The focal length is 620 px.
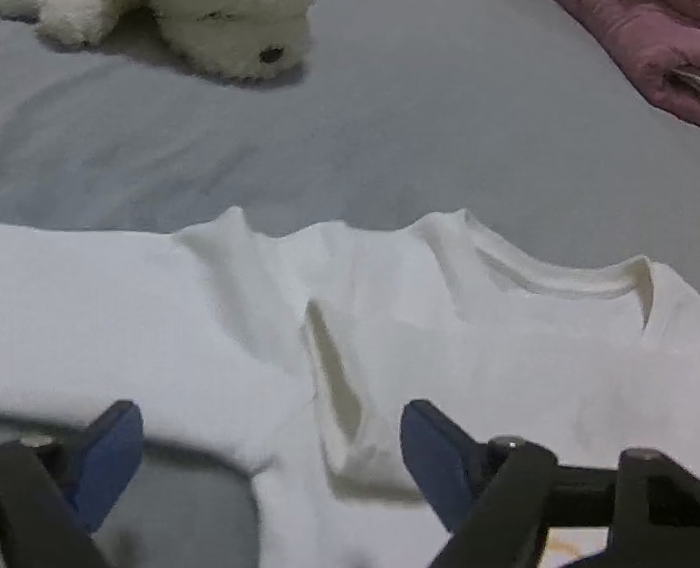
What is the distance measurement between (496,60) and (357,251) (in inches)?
17.49

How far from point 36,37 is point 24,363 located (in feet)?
1.015

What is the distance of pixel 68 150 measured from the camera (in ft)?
1.007

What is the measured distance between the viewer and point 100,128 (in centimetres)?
33.1

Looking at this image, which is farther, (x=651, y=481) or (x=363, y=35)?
(x=363, y=35)

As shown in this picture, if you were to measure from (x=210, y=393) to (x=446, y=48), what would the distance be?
20.60 inches

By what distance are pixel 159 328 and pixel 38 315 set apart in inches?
1.90

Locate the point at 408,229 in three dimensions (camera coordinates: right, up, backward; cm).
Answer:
(3.2, 2.9, -33.9)

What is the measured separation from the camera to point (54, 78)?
1.168 feet

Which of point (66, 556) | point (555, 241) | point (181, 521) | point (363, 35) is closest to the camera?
point (66, 556)

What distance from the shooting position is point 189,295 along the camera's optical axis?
0.833 feet

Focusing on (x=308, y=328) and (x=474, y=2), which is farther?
(x=474, y=2)

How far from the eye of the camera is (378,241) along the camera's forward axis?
0.320 metres

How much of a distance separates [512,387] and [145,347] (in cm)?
16.3

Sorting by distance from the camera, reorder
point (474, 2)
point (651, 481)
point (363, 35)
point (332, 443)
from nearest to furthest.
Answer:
point (651, 481) → point (332, 443) → point (363, 35) → point (474, 2)

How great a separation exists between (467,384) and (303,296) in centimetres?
8.3

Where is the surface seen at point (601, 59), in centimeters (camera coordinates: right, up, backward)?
(38.7, 33.1, -83.9)

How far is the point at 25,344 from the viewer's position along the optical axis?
20.5cm

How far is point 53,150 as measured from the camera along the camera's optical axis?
0.304 meters

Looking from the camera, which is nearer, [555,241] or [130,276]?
[130,276]

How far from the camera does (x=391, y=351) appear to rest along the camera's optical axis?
27.0 centimetres

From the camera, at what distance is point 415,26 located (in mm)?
652

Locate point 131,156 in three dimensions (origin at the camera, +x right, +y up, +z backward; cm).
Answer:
(-11.9, 7.0, -32.1)
